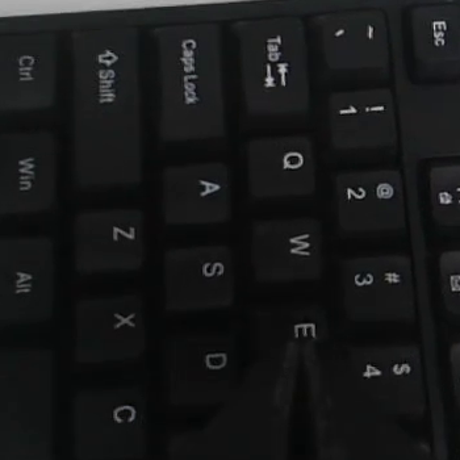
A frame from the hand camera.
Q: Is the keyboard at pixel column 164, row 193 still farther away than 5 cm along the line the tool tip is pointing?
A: No.
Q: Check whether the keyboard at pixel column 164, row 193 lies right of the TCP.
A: No.
